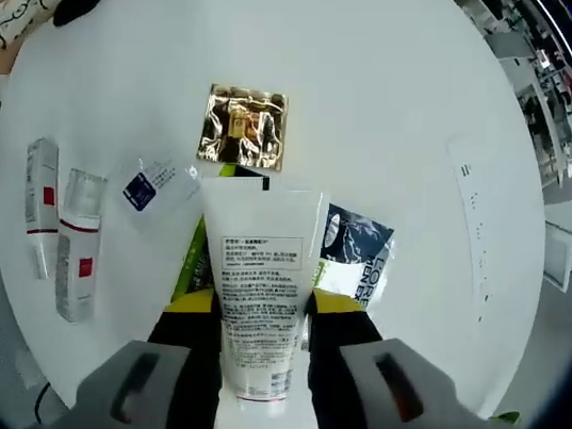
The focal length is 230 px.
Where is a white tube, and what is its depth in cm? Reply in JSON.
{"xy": [261, 299], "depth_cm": 9.7}
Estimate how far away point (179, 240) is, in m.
0.153
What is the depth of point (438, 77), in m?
0.213
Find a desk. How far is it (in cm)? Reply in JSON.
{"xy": [387, 76], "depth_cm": 19.6}
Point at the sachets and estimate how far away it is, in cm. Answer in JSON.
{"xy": [244, 129], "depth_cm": 16.8}
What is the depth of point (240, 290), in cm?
9.6
